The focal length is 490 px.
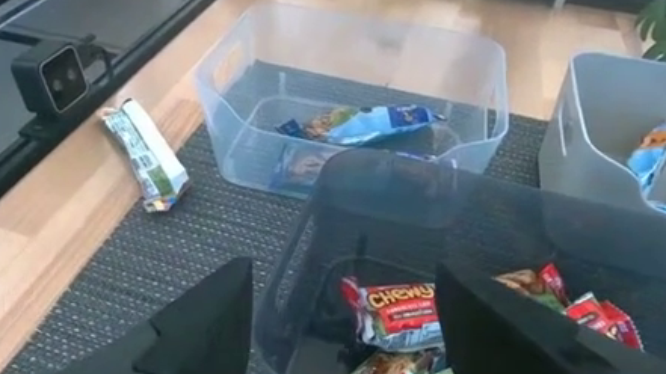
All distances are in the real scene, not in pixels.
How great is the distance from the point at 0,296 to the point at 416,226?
0.808ft

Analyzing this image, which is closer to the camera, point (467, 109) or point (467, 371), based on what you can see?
point (467, 371)

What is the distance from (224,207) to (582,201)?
0.216 m

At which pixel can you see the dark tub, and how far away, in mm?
[323, 308], 282 mm

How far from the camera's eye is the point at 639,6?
0.626 m

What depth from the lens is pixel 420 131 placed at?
39.4 centimetres

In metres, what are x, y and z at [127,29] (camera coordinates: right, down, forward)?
(-0.905, -0.693, 2.127)

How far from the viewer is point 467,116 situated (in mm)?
416

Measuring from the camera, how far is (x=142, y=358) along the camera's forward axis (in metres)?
0.063

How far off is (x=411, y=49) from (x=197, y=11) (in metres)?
0.275

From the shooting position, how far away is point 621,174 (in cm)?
28.2

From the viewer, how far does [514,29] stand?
583 millimetres

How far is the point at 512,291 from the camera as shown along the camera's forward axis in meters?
0.090

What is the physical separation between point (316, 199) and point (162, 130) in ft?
0.637

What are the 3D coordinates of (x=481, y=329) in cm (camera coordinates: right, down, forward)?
(2.5, 2.5, 8.6)

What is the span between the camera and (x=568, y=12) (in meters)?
0.627

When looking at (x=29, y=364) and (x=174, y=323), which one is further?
(x=29, y=364)

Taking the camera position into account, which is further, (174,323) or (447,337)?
(447,337)
